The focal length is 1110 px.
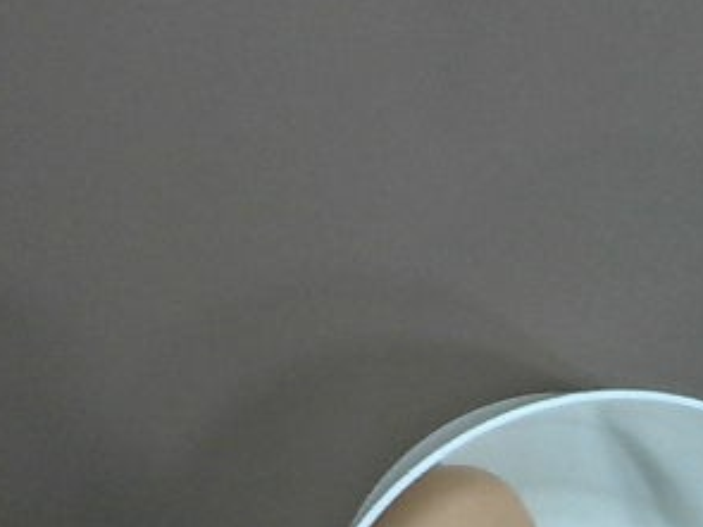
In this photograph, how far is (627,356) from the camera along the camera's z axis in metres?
0.249

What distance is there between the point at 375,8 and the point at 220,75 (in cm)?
3.6

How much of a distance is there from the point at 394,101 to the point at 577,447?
86 millimetres

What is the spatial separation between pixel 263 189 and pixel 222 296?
0.024 metres

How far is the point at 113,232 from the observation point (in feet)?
0.772

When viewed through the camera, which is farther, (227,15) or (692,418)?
(227,15)

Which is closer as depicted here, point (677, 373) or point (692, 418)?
point (692, 418)

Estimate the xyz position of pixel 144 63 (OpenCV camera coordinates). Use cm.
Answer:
(-4.3, -4.2, 23.2)

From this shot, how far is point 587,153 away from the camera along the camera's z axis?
0.798 ft

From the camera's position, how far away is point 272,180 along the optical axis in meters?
0.237

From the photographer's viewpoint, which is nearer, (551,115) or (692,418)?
(692,418)

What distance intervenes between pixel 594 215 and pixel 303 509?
90mm

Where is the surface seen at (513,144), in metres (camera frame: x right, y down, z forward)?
(0.036, -0.026, 0.241)

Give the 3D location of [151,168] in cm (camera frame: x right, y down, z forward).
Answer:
(-4.2, -2.0, 23.5)

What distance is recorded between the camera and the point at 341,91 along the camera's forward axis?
0.776 feet

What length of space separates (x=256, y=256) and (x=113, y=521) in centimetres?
6.3

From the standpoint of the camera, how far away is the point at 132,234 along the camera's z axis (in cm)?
23.6

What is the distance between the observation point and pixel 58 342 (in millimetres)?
237

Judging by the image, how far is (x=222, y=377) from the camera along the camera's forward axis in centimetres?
24.1

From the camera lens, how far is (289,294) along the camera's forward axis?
24.0 cm

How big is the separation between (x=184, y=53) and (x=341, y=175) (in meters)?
0.042
